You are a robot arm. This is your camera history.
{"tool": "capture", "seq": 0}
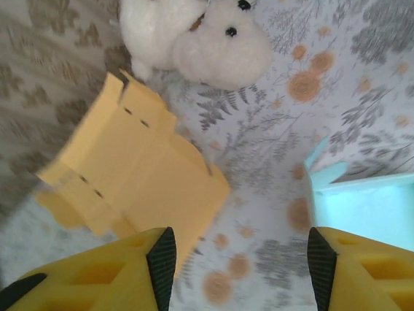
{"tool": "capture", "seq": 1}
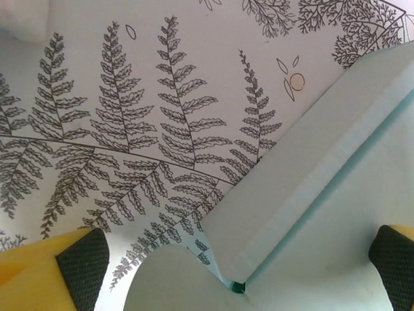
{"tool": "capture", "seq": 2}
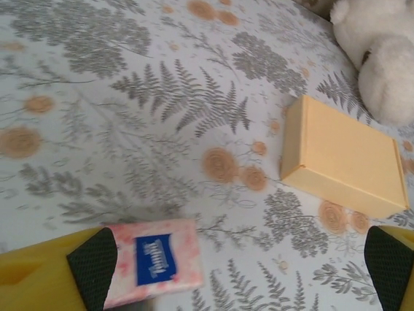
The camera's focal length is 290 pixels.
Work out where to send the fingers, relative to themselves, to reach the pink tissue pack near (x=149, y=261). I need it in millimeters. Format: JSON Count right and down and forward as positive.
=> {"right_mm": -64, "down_mm": 98, "forward_mm": 74}
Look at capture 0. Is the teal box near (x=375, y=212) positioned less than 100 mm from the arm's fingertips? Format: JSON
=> {"value": false}
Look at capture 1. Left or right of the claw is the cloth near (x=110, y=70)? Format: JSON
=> {"value": "left"}
